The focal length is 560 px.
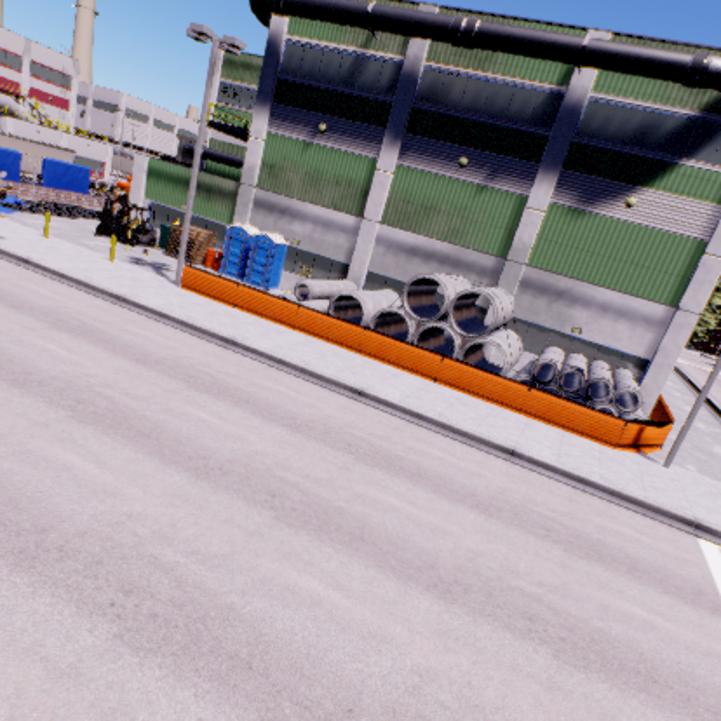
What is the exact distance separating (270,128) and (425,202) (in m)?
10.1

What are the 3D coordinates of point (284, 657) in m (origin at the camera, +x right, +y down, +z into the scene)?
(-0.95, 3.74, 6.59)

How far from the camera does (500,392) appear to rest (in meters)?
20.5

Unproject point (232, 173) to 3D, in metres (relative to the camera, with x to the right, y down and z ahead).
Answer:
(-11.66, -16.60, 52.31)

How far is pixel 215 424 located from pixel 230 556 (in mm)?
5024

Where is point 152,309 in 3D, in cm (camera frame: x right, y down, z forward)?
(-762, -179, 2045)

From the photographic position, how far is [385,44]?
1181 inches

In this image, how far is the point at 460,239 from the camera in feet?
97.4

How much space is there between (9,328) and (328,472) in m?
10.0

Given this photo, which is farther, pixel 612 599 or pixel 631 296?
pixel 631 296

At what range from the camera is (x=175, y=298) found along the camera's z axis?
23.0 m

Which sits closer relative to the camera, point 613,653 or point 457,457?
point 613,653

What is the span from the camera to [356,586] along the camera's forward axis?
27.5ft

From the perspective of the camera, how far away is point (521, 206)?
28.4m

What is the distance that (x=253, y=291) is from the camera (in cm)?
2390

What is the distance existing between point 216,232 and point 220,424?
24.7 meters

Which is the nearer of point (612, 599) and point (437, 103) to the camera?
point (612, 599)

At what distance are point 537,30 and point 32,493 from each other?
27.0 meters

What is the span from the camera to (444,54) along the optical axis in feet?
95.2

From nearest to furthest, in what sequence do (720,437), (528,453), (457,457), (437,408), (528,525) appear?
(528,525)
(457,457)
(528,453)
(437,408)
(720,437)

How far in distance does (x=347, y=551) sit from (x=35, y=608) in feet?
15.6

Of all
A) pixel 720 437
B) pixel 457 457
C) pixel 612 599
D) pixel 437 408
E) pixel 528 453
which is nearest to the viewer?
pixel 612 599

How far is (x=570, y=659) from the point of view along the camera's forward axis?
26.6ft
